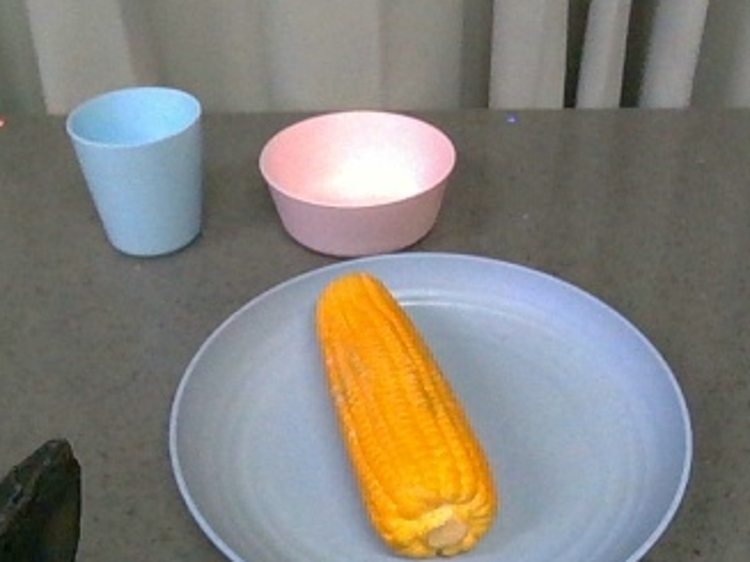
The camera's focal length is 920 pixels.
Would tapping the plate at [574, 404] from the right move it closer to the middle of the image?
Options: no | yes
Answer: yes
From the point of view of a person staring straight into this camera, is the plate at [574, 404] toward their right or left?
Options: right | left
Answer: left
